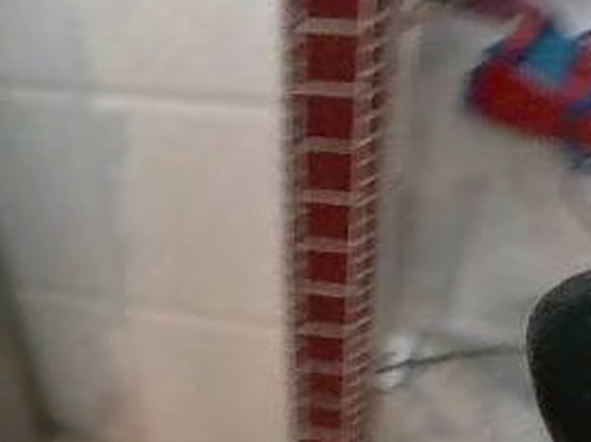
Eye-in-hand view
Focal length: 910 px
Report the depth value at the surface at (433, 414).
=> 102.5 cm
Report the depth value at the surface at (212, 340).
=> 85.3 cm
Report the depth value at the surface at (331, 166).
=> 69.9 cm
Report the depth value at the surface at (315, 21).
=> 62.7 cm
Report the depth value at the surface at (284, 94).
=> 67.6 cm
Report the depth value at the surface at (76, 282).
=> 84.2 cm
